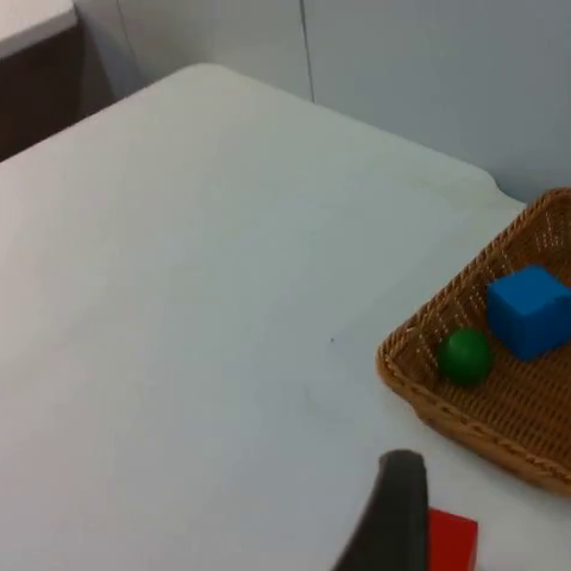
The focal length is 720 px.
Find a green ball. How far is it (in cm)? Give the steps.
Pixel: (464, 356)
Endpoints: (465, 328), (465, 386)
Apparent size = 386 - 328 = 58 px
Actual size: about 4.5 cm
Distance from the camera = focal length * actual size / apparent size = 720 * 4.5 / 58 = 55.9 cm
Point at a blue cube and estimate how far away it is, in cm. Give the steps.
Pixel: (531, 306)
Endpoints: (513, 274), (550, 348)
Apparent size = sqrt((550 - 513)^2 + (348 - 274)^2) = 83 px
Actual size: about 7.0 cm
Distance from the camera = focal length * actual size / apparent size = 720 * 7.0 / 83 = 60.7 cm
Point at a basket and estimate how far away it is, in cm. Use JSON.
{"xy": [565, 419], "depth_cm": 55.8}
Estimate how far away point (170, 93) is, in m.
0.988
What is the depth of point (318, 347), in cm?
64.1
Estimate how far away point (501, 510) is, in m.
0.518
